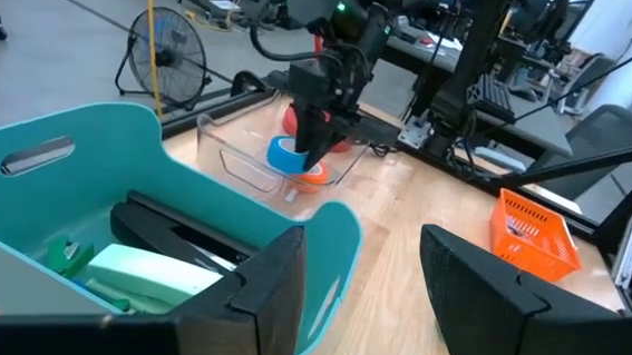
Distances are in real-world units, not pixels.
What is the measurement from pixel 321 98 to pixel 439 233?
310 millimetres

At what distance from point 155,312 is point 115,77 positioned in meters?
2.448

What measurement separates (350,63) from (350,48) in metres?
0.017

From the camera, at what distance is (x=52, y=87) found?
6.948 ft

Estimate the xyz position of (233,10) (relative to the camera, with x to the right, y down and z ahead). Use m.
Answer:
(-0.941, -1.916, 4.127)

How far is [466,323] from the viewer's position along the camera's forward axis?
77 millimetres

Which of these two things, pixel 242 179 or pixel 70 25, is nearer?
pixel 242 179

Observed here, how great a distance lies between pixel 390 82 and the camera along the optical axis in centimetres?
348.3

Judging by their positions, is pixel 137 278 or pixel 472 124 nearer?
pixel 137 278

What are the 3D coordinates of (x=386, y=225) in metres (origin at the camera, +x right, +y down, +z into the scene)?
(0.103, 0.070, 0.528)

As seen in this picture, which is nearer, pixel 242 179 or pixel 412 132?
pixel 242 179

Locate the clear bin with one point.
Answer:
(236, 153)

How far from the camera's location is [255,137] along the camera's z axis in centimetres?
61.7

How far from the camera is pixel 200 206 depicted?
37.9 centimetres

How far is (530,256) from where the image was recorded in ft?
1.660

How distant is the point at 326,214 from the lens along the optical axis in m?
0.332

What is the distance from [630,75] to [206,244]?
5.472m

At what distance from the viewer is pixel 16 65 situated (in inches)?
86.32
